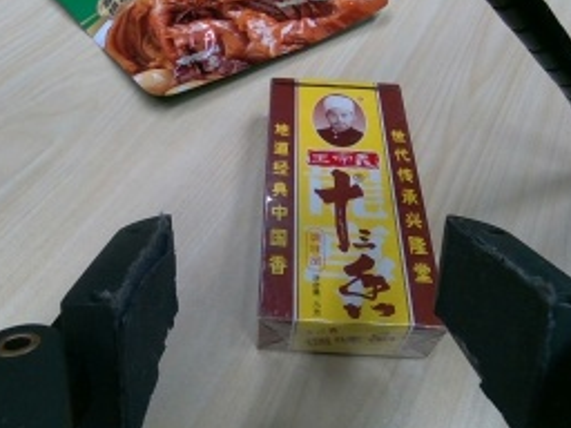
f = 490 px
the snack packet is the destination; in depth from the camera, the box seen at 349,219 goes farther
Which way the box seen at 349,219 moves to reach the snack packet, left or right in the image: left.
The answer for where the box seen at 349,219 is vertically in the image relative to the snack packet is down.
